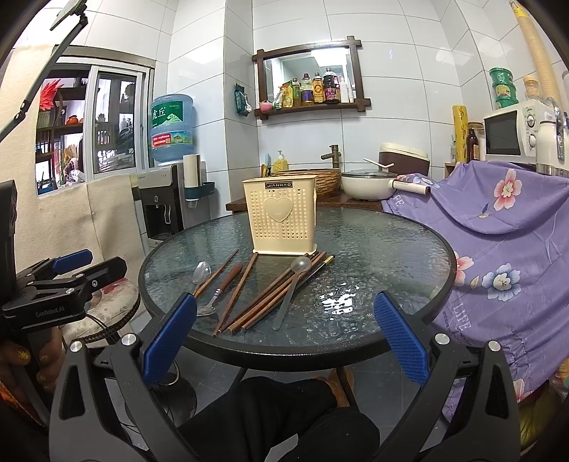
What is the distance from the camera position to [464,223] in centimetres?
59.2

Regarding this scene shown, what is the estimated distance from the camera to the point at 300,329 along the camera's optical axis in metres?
0.237

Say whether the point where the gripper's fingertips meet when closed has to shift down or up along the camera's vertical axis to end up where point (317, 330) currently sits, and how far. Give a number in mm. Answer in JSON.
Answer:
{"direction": "down", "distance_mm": 81}

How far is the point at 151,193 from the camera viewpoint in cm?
103.9

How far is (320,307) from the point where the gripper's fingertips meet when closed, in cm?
16.8

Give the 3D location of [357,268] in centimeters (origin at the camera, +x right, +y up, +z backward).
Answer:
(12.9, -7.0, -37.1)

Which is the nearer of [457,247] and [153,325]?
[153,325]

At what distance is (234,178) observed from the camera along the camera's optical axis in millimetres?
1238

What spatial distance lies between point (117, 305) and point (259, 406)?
440mm

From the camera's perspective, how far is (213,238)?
0.591 m

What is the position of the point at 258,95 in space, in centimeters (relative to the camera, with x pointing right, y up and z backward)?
(-19.0, 96.7, -135.6)

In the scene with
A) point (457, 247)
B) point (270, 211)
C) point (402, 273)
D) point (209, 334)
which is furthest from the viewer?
point (457, 247)

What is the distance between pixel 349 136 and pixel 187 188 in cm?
101.3

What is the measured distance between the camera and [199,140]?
1.173m

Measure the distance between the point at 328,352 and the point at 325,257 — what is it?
247 millimetres

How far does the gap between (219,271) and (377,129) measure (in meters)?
1.290

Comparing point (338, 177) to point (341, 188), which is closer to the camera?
point (338, 177)

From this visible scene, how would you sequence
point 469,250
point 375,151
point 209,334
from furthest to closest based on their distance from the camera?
point 375,151 > point 469,250 > point 209,334

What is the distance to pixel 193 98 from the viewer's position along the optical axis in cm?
110.3

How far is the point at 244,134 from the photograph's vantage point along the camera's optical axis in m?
1.299

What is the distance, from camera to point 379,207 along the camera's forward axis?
0.899 m

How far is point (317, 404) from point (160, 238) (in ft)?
3.712

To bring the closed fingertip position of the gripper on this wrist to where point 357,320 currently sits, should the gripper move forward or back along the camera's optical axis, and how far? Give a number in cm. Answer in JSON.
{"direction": "forward", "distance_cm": 11.2}

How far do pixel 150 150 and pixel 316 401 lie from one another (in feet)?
4.951

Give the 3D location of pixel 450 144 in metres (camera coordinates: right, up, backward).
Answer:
(1.075, 0.555, -1.041)

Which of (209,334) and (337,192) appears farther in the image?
(337,192)

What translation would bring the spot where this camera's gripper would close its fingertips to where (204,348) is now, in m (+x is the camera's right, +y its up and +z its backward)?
(-0.094, -0.103, -0.086)
